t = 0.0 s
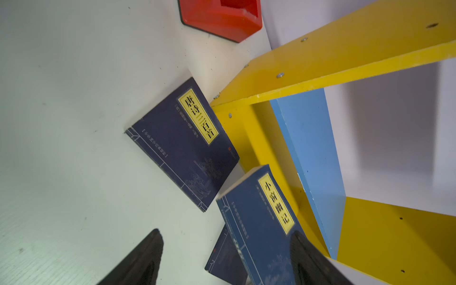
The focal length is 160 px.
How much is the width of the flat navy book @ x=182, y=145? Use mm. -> 136 mm
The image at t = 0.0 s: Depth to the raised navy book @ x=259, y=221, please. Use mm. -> 216 mm
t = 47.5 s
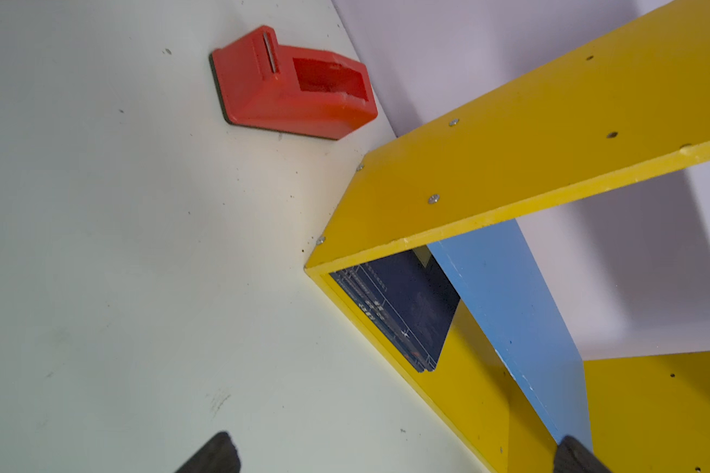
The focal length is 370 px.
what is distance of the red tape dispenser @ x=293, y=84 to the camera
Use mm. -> 322 mm
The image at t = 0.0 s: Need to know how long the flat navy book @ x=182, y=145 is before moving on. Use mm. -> 192 mm
